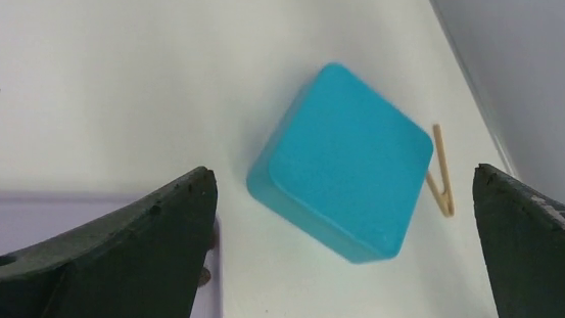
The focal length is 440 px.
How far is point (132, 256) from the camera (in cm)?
8.9
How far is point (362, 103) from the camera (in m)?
0.549
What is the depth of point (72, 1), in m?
0.464
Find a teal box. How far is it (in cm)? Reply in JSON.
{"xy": [342, 165], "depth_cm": 50.0}
